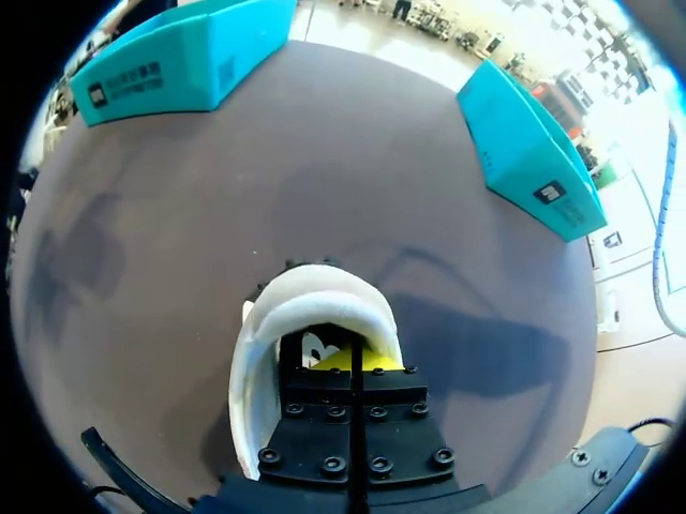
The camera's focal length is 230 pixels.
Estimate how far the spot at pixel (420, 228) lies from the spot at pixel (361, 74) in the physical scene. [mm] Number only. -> 315
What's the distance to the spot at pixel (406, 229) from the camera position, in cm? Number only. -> 22.5
